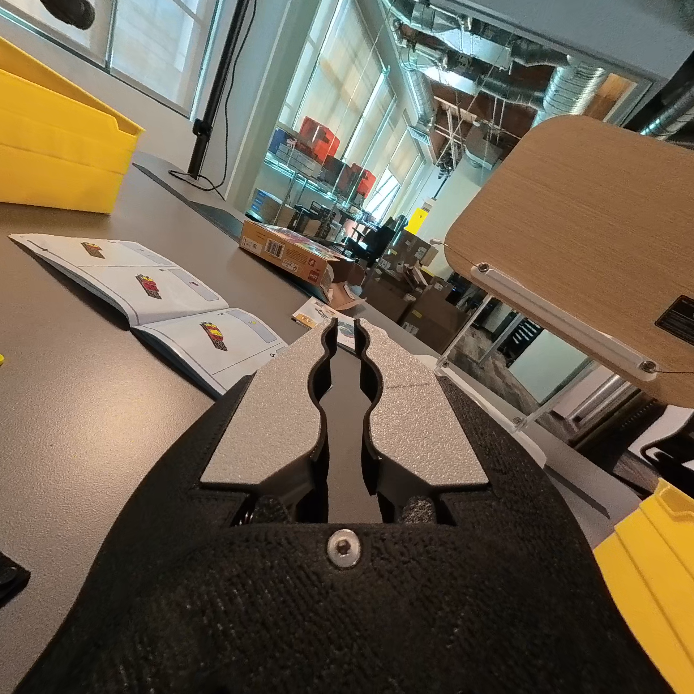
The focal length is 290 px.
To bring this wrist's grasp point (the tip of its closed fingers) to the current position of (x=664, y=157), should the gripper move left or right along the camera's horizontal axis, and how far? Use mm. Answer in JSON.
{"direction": "right", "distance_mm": 351}

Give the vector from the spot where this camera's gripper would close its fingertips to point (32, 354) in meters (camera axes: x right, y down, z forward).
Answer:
(-0.173, 0.017, 0.008)

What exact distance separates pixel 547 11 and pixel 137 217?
10.091 ft

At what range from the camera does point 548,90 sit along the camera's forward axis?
10.079 feet

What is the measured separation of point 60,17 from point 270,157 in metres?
3.950

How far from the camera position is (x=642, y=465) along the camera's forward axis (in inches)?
137.64

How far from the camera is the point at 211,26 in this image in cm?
250.2

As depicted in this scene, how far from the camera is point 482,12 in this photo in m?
2.122

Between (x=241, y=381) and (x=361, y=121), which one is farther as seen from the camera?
(x=361, y=121)

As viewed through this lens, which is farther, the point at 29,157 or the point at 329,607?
the point at 29,157

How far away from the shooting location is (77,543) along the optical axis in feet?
0.362

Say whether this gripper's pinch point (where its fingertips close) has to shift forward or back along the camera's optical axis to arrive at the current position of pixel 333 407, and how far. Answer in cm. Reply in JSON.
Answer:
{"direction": "forward", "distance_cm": 10.6}

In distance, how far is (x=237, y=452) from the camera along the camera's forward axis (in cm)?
7.1

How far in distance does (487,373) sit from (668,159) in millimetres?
3736

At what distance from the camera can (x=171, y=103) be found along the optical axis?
261.8 cm

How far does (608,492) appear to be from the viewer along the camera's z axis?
1.409ft

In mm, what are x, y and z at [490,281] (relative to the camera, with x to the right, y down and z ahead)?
(177, -81, 359)

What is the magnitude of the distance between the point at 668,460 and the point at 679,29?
2.875 m

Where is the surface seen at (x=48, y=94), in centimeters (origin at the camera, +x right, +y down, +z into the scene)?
(-23.0, -19.5, 22.5)

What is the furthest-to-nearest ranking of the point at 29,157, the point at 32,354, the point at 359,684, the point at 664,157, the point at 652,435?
1. the point at 652,435
2. the point at 664,157
3. the point at 29,157
4. the point at 32,354
5. the point at 359,684

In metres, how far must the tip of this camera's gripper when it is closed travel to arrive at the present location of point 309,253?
0.326

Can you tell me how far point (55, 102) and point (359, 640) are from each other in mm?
383

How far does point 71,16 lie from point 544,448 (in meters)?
0.721

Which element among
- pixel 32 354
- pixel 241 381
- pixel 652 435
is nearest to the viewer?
pixel 241 381

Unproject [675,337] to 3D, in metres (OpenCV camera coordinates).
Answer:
(0.336, -0.010, 0.298)

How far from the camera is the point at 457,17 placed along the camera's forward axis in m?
2.609

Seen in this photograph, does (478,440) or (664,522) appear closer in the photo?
(478,440)
